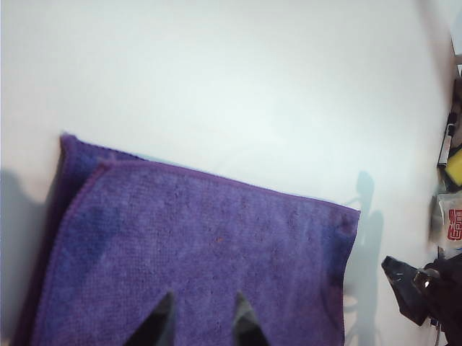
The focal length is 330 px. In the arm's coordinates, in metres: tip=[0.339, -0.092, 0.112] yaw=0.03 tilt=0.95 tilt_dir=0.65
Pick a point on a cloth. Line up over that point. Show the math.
Cloth: at (148, 228)
Going straight down, the gripper lands at: (92, 258)
Error right in the image ≈ 0.026 m
Error up in the image ≈ 0.009 m
Image right, in the arm's axes = (cos(yaw), sin(yaw)) = (cos(0.03), sin(0.03)) = (1.000, 0.030)
Image up, in the arm's axes = (-sin(yaw), cos(yaw)) = (-0.030, 1.000)
Move = error right × image right + error up × image up = 0.026 × (1.000, 0.030) + 0.009 × (-0.030, 1.000) = (0.026, 0.010) m
New position = tip + move = (0.339, -0.092) + (0.026, 0.010) = (0.365, -0.082) m
Distance to move = √(0.026² + 0.010²) = 0.028 m
Lined up to begin with (within 0.02 m)? 0.028 ≥ 0.02, so no
